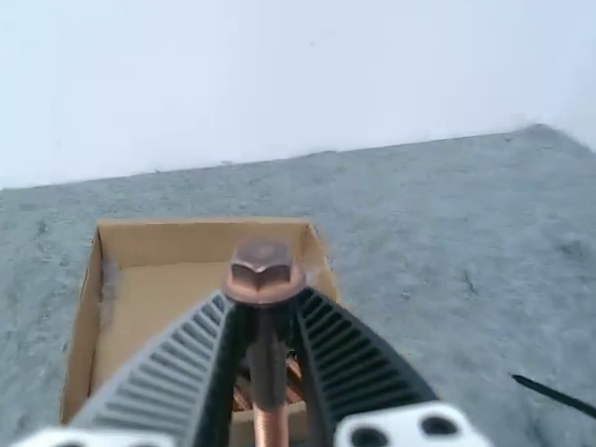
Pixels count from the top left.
viewer distance to the copper bolt at (262, 271) (centimeters)	11
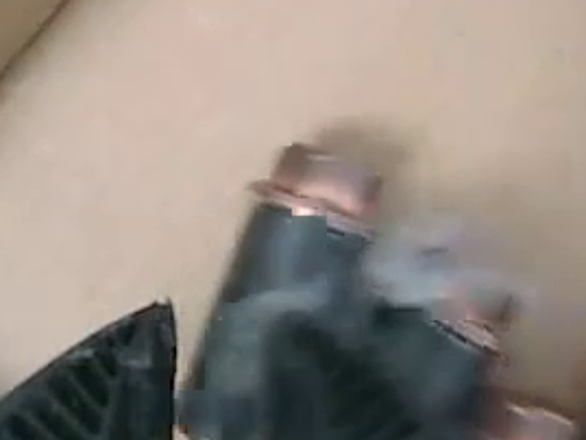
viewer distance to the spot at pixel (343, 114) (centimeters)	20
